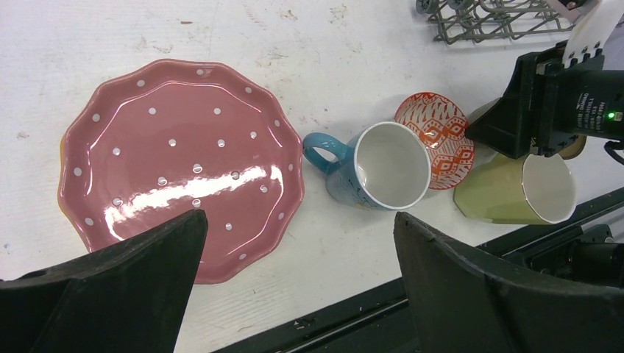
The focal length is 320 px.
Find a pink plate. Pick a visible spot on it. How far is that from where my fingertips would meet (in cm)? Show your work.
Where the fingertips would meet: pixel (299, 216), depth ≈ 14.9 cm
Pink plate: pixel (176, 162), depth ≈ 28.0 cm
Ahead = object depth - fingertip depth = 28.0 - 14.9 = 13.1 cm
Right of the fingertips ≈ -11.2 cm
Down from the fingertips ≈ -3.3 cm
Distance = √(ahead² + right² + down²) = √(13.1² + (-11.2)² + (-3.3)²) = 17.5 cm
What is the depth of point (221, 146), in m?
0.292
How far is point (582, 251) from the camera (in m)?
0.468
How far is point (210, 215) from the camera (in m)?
0.281
